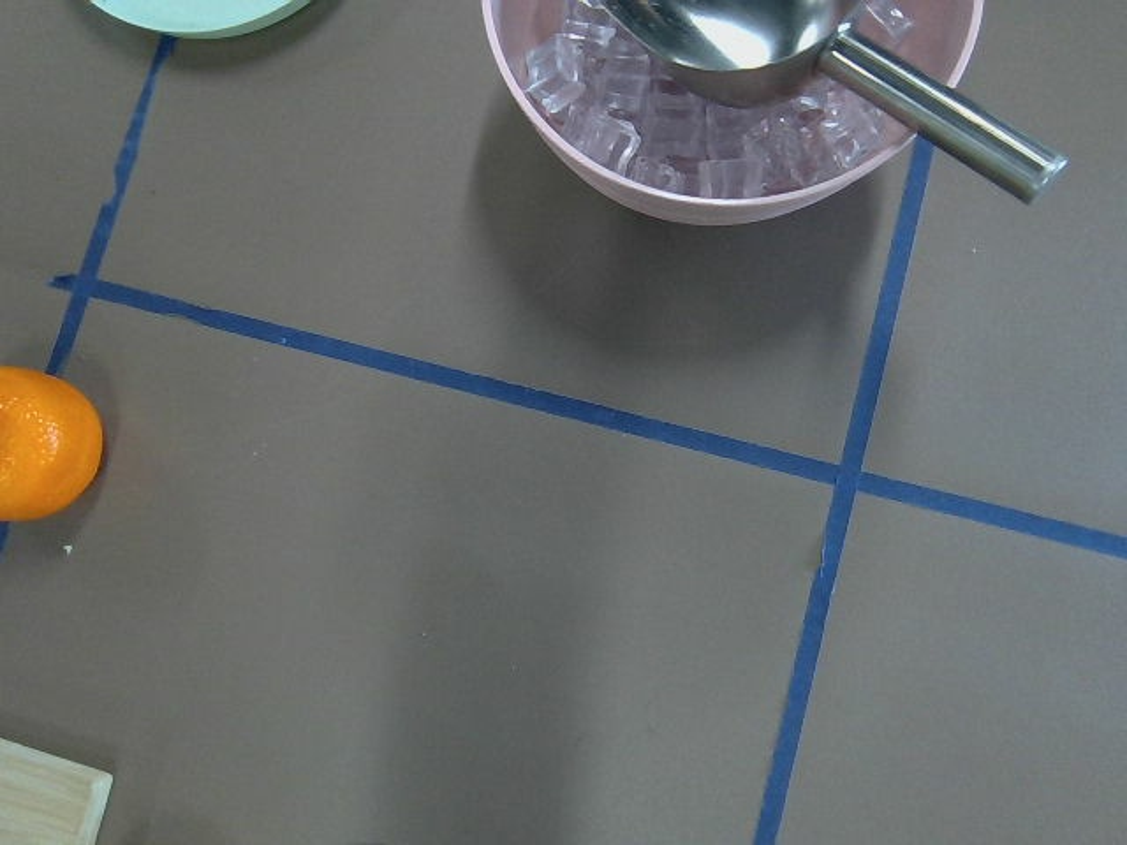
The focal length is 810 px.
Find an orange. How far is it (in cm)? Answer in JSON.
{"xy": [48, 423], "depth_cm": 37.3}
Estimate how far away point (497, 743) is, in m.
0.383
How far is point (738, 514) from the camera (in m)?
0.389
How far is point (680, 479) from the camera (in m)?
0.392
